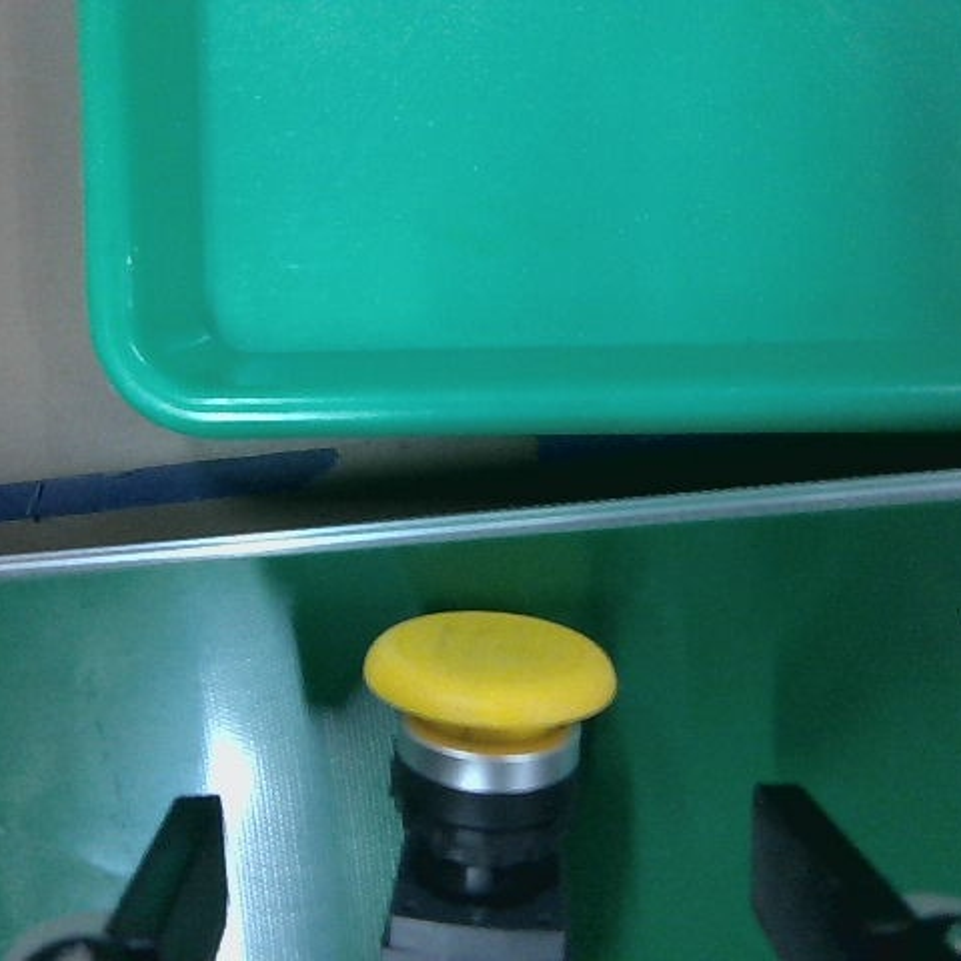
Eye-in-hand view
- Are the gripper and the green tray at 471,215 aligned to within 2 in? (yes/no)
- no
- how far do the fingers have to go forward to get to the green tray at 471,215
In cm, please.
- approximately 8.0 cm
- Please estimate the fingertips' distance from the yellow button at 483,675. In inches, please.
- approximately 1.0 in
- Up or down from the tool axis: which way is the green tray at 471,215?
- up
